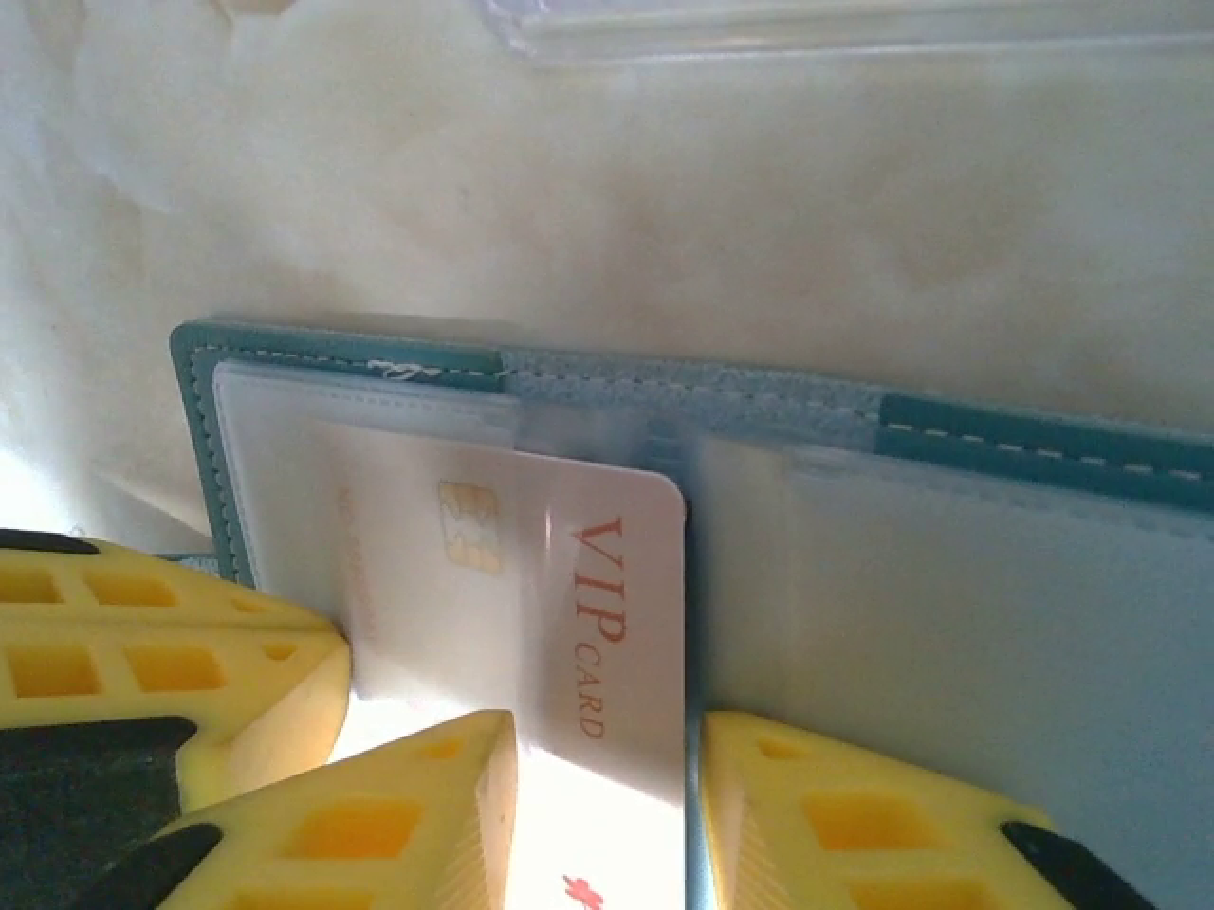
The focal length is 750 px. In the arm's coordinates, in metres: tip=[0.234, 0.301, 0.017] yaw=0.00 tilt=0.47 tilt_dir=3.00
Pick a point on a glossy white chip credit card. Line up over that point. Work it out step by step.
Glossy white chip credit card: pixel (571, 607)
Where the gripper would land: (612, 744)
Error right in the image ≈ -0.006 m
Error up in the image ≈ 0.019 m
Image right, in the arm's axes = (cos(yaw), sin(yaw)) = (cos(0.00), sin(0.00)) = (1.000, 0.000)
Image up, in the arm's axes = (-sin(yaw), cos(yaw)) = (0.000, 1.000)
Move = error right × image right + error up × image up = -0.006 × (1.000, 0.000) + 0.019 × (0.000, 1.000) = (-0.006, 0.019) m
Goal = tip + move = (0.234, 0.301) + (-0.006, 0.019) = (0.228, 0.320) m
Distance to move = √((-0.006)² + 0.019²) = 0.01992 m
Lined up already (within 0.02 m)? 0.01992 < 0.02, so yes
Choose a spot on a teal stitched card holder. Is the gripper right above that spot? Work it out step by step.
Teal stitched card holder: pixel (987, 607)
Where the gripper would land: (612, 744)
Error right in the image ≈ 0.038 m
Error up in the image ≈ 0.027 m
Image right, in the arm's axes = (cos(yaw), sin(yaw)) = (cos(0.00), sin(0.00)) = (1.000, 0.000)
Image up, in the arm's axes = (-sin(yaw), cos(yaw)) = (0.000, 1.000)
Move = error right × image right + error up × image up = 0.038 × (1.000, 0.000) + 0.027 × (0.000, 1.000) = (0.038, 0.027) m
Goal = tip + move = (0.234, 0.301) + (0.038, 0.027) = (0.272, 0.328) m
Distance to move = √(0.038² + 0.027²) = 0.047 m
Lined up (within 0.02 m)? 0.047 ≥ 0.02, so no
